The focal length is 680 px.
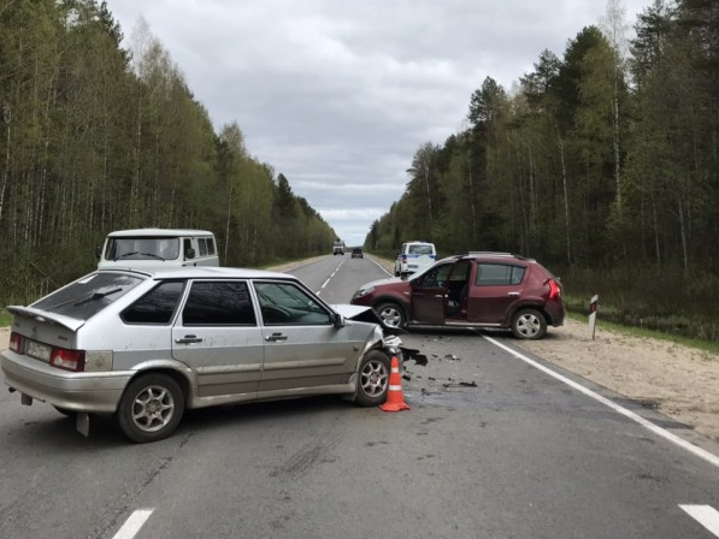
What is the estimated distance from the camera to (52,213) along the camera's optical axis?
28.9 meters

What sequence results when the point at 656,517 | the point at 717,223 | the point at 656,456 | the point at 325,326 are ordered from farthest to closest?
the point at 717,223
the point at 325,326
the point at 656,456
the point at 656,517

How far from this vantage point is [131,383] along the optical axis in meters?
5.94

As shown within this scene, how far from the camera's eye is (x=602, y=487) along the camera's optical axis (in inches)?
201

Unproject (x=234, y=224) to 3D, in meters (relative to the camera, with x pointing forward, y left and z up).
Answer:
(70.65, 13.01, 4.69)

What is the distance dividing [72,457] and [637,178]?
32.0m

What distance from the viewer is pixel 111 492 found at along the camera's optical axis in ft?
15.8

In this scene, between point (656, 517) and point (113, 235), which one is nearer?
point (656, 517)

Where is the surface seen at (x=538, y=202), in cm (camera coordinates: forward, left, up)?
(5119, -1344, 501)

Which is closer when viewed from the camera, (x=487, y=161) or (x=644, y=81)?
(x=644, y=81)

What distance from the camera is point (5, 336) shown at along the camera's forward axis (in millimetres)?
14147

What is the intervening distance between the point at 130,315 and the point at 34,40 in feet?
64.3

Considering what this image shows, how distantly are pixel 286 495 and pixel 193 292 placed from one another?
2412 mm

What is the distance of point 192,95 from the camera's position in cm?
5210

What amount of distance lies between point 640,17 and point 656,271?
20.4m

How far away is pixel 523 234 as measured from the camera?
179ft

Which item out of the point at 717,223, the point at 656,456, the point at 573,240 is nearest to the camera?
the point at 656,456

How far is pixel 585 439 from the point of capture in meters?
6.49

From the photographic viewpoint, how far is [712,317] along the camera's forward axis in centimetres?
1912

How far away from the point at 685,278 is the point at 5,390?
22678 mm

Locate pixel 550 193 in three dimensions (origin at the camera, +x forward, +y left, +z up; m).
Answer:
(50.67, -14.19, 5.67)

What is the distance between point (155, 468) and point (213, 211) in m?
55.3

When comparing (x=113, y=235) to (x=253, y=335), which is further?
(x=113, y=235)
